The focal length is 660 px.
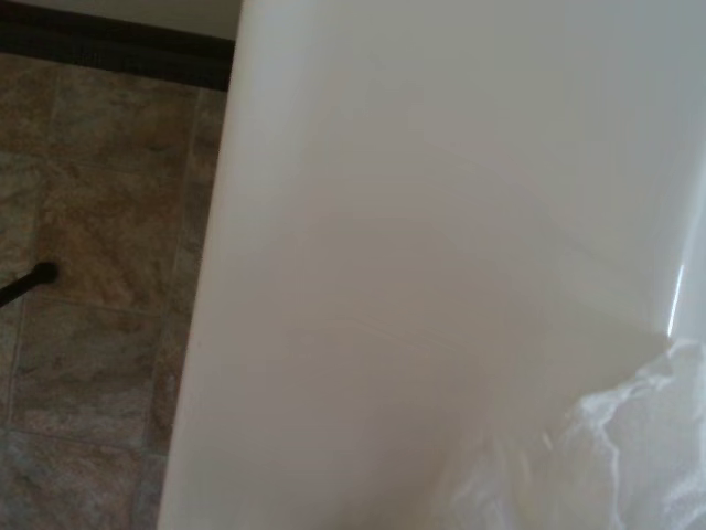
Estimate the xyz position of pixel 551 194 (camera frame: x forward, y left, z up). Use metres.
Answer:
(0.154, -0.044, 0.017)

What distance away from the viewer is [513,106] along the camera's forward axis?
15.1cm

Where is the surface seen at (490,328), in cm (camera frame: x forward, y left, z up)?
(15.4, -3.0, -1.4)

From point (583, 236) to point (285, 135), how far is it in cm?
7.3

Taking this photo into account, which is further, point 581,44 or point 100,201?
point 100,201

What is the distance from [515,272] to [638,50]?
0.057 metres

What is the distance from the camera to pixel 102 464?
985 mm

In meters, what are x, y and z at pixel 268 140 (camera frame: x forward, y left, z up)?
(0.150, 0.021, 0.029)

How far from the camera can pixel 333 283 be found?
153 mm

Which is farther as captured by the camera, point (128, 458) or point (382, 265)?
point (128, 458)

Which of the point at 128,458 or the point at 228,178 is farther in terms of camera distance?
the point at 128,458

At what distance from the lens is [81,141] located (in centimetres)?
95.7

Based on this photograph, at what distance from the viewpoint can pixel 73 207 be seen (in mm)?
962

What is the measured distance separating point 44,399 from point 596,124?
0.998 meters

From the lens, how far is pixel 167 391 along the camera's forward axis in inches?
38.64

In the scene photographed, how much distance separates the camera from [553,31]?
0.493 ft

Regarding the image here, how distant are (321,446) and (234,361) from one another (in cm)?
2.8

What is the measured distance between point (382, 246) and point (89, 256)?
2.973 feet

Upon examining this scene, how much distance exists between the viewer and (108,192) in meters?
0.962

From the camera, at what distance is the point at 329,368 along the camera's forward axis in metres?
0.154

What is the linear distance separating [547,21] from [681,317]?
0.245ft
